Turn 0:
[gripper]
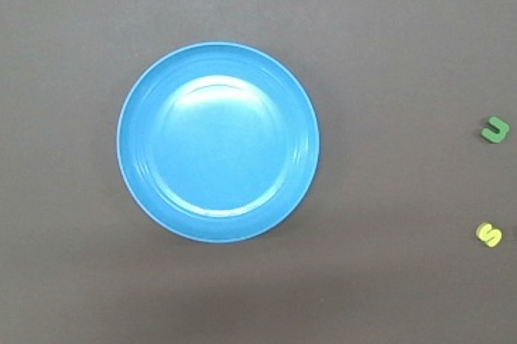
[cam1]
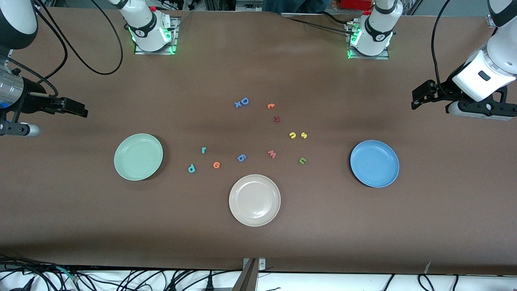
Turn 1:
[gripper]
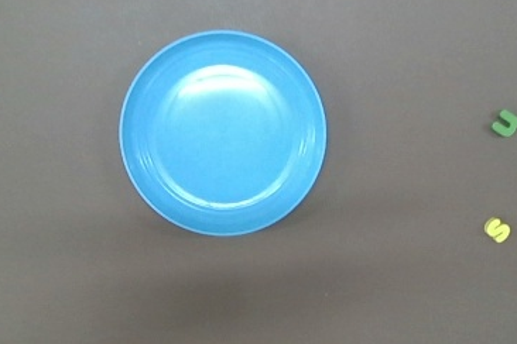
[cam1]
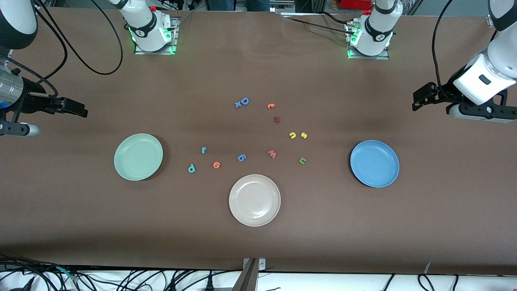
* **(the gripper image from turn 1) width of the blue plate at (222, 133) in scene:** 20.0cm
